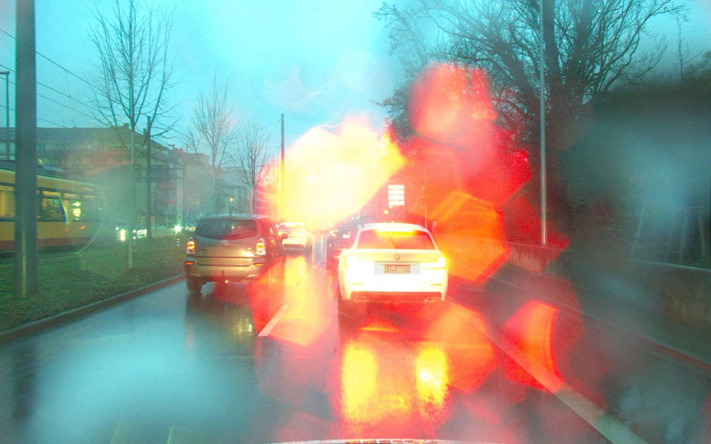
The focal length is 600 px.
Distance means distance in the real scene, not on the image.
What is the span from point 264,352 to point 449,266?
14.2 ft

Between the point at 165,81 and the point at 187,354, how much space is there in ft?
24.6

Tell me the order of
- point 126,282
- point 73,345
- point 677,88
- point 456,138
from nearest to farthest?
point 73,345, point 677,88, point 126,282, point 456,138

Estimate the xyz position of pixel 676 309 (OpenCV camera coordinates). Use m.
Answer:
(4.71, 1.30, 8.93)

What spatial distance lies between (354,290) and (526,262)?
859 centimetres

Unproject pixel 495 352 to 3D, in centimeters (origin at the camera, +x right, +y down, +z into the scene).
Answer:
(202, 192, 899)

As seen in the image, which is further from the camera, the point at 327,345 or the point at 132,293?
the point at 132,293

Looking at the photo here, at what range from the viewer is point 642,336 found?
26.1ft

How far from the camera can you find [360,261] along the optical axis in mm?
9208

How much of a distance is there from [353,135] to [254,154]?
3262 centimetres

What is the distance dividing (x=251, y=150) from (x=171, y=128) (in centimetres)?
2012

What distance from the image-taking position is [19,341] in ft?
24.3

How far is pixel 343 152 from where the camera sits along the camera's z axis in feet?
221

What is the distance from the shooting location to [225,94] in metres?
25.5

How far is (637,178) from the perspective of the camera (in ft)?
37.3

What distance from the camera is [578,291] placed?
41.1 ft

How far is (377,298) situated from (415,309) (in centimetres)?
61

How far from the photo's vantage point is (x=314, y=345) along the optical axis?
8998 millimetres

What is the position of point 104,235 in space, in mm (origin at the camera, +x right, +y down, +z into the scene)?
(-12590, 818, 29382)

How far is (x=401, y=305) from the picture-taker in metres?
9.17

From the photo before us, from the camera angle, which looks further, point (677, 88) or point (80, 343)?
point (677, 88)

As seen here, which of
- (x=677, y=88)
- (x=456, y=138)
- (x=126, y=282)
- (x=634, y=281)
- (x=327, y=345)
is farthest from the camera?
(x=456, y=138)

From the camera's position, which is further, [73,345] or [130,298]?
[130,298]
